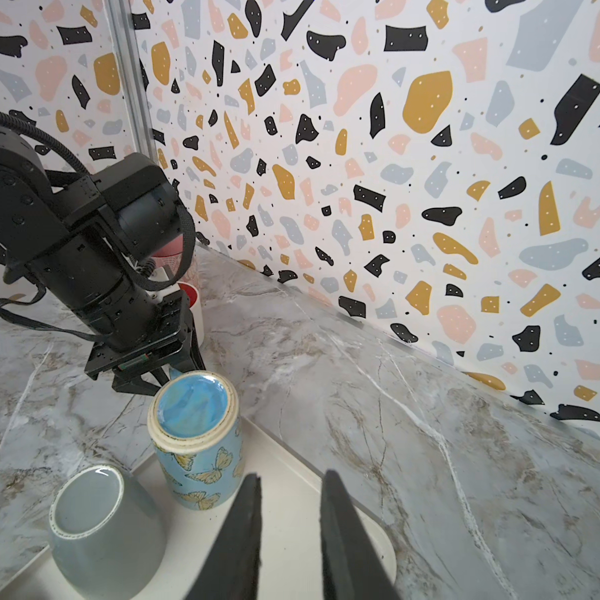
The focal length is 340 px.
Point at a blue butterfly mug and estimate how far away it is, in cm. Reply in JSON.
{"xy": [194, 409], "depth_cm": 31.7}
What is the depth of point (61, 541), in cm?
24.3
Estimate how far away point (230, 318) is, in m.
0.588
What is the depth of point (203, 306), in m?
0.610
